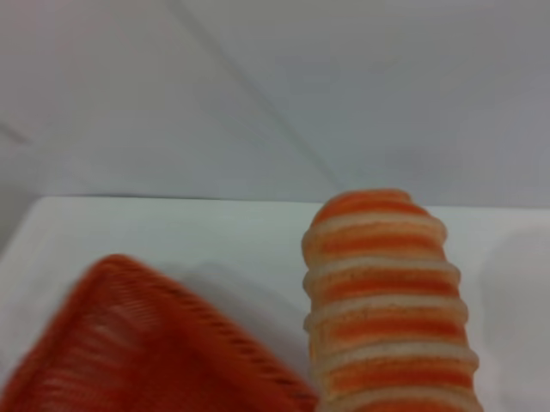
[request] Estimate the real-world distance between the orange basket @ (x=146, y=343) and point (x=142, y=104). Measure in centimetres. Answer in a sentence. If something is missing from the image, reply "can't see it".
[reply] It comes to 20.9 centimeters.
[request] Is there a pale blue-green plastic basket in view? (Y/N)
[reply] N
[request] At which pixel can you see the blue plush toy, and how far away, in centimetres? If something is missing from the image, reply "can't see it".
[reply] can't see it
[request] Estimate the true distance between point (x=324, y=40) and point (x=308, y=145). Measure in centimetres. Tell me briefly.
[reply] 12.7 centimeters or so.
